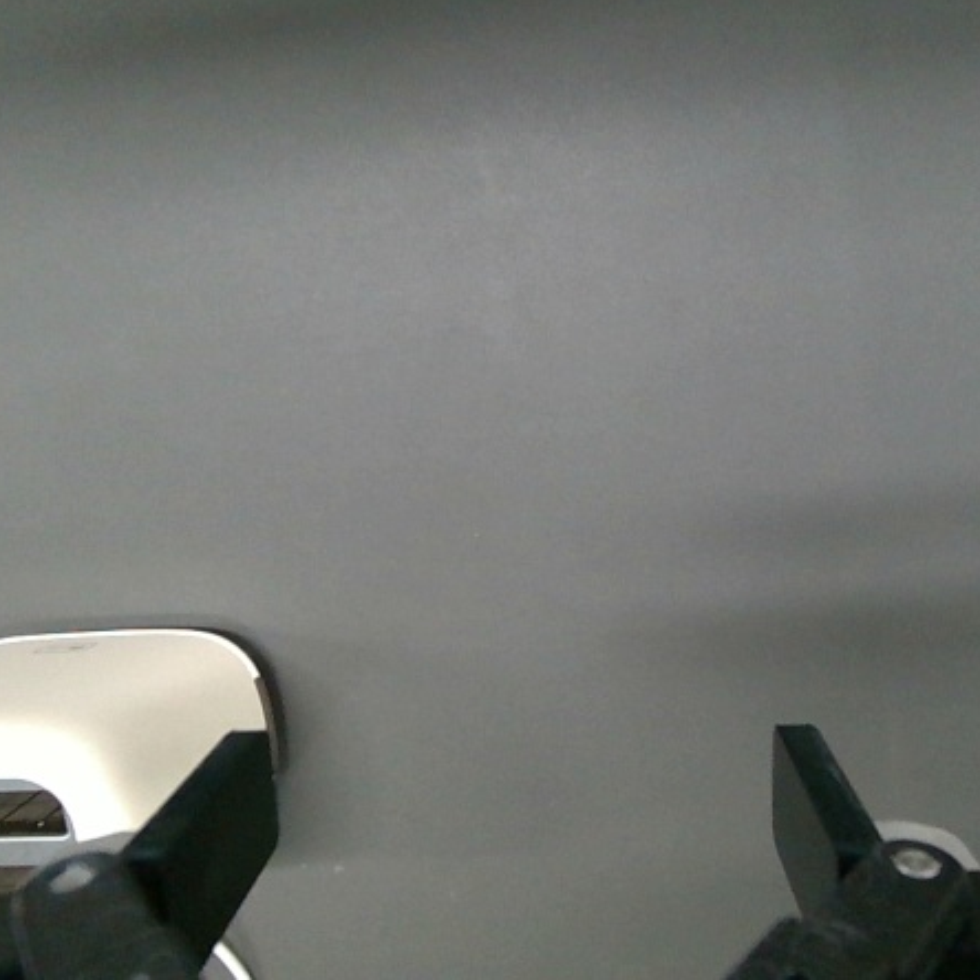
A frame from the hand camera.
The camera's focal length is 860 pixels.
Q: In this wrist-cam shot, is the toaster near [56, 727] on the left or the right side of the fingers?
A: Left.
Q: By how much should the gripper move forward to bring its tips level with the toaster near [56, 727]? No need to be exact.
A: 0.26m.
